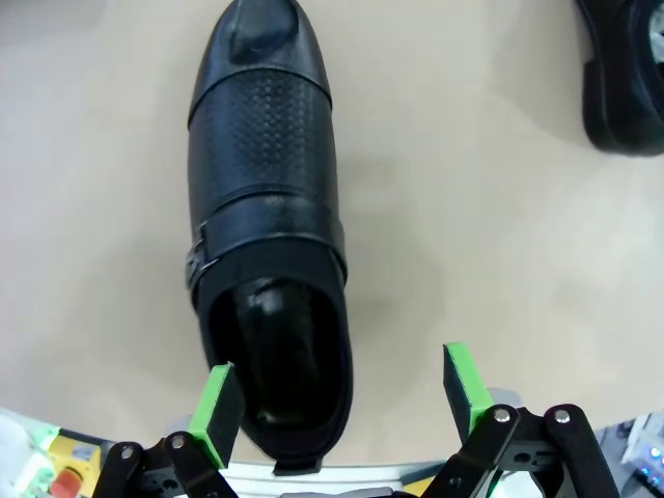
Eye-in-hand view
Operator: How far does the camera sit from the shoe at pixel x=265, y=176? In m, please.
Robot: 0.168 m
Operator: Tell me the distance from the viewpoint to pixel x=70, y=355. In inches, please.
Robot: 9.3 in
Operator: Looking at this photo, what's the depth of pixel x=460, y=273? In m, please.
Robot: 0.263 m
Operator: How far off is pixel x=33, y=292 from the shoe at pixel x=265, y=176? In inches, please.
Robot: 8.5 in
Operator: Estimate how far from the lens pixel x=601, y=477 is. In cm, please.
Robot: 6.1 cm
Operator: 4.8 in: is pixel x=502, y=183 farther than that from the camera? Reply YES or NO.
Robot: YES
